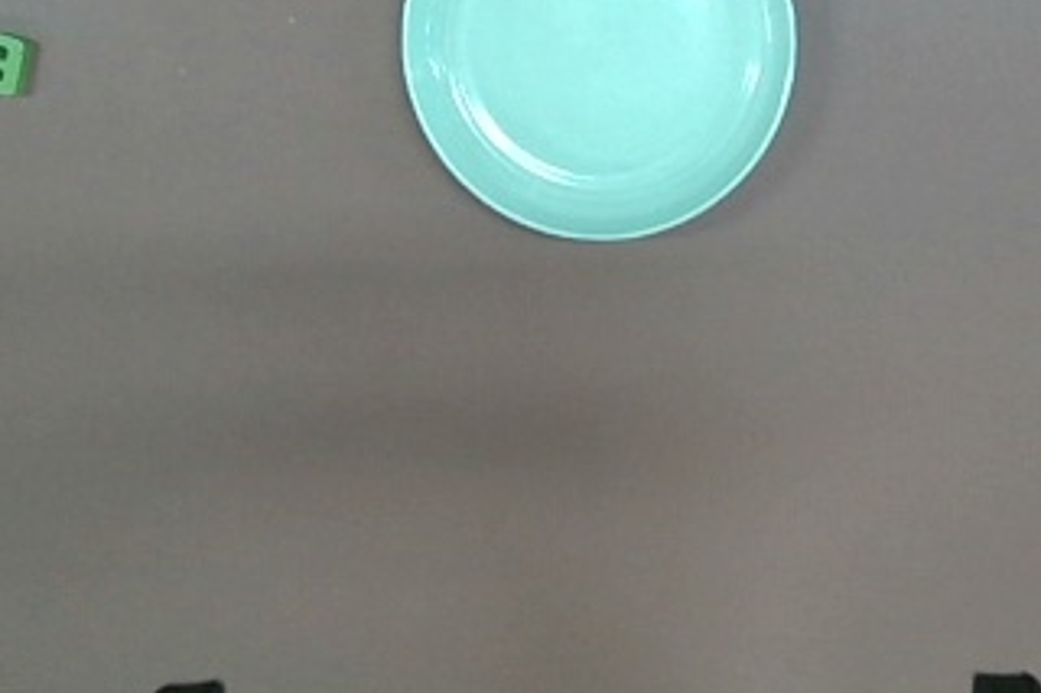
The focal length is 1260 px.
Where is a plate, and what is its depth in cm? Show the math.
Location: (600, 1)
Edge pixels: (405, 40), (795, 40)
Apparent span = 795 - 405 = 390 px
Actual span ≈ 19.8 cm
Depth = focal length × actual span / apparent span = 1260 × 19.8 / 390 = 64.0 cm
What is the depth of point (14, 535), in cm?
71.7
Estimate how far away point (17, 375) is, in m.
0.700
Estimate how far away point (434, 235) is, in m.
0.678
